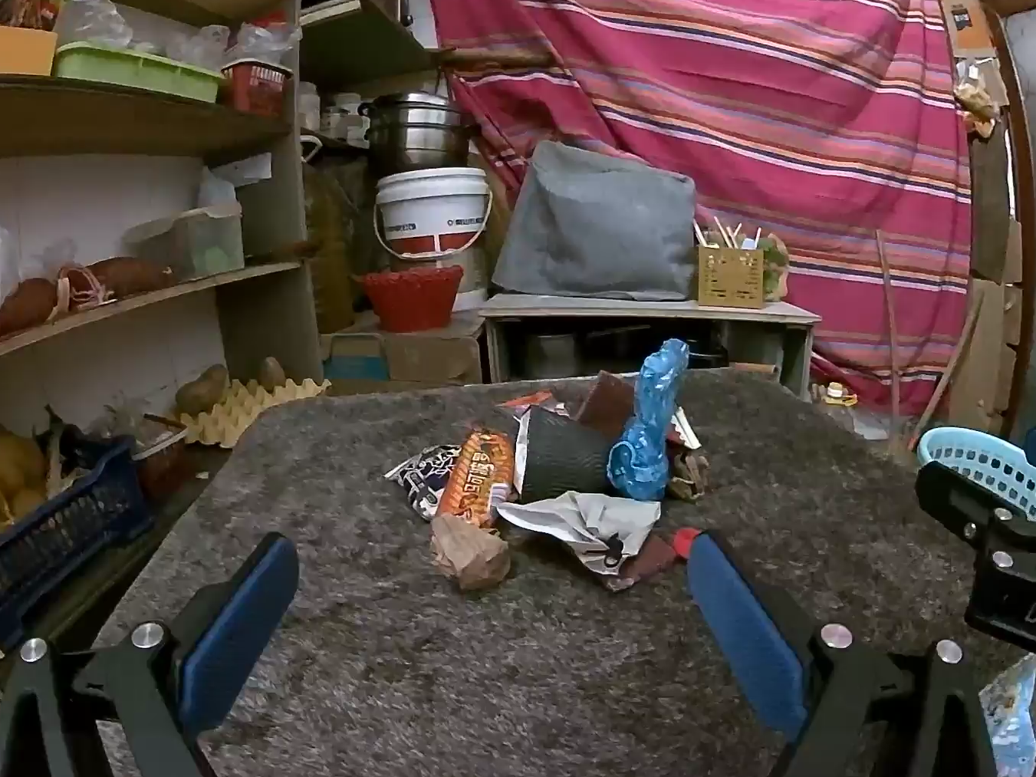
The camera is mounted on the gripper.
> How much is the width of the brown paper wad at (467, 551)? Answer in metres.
0.037
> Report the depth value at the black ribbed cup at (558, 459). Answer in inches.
14.0
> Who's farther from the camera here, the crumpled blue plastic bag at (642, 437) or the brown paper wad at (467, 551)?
crumpled blue plastic bag
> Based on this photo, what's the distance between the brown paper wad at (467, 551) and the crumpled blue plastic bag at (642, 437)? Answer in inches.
5.8
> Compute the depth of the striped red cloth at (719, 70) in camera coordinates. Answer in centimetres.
98.5
